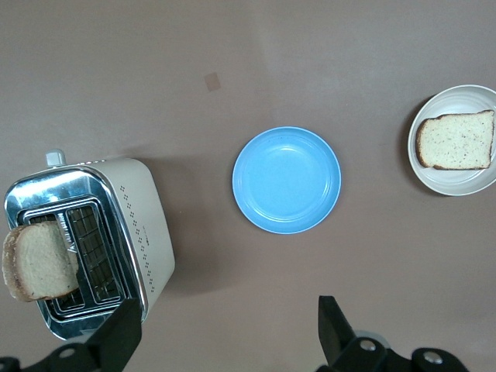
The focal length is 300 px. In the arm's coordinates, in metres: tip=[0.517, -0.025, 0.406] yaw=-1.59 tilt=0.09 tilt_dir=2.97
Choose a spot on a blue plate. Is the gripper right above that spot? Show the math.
Blue plate: at (287, 180)
Going straight down, the gripper lands at: (247, 184)
Error right in the picture: about 0.074 m
Error up in the picture: about 0.004 m
Picture right, in the arm's axes = (cos(yaw), sin(yaw)) = (cos(-1.59), sin(-1.59)) = (-0.019, -1.000)
Picture up, in the arm's axes = (-sin(yaw), cos(yaw)) = (1.000, -0.019)
Move = error right * picture right + error up * picture up = 0.074 * (-0.019, -1.000) + 0.004 * (1.000, -0.019) = (0.003, -0.074) m
New position = tip + move = (0.517, -0.025) + (0.003, -0.074) = (0.520, -0.099) m
Length of the move = sqrt(0.003^2 + (-0.074)^2) = 0.074 m
Lined up (within 0.02 m)? 0.074 >= 0.02, so no
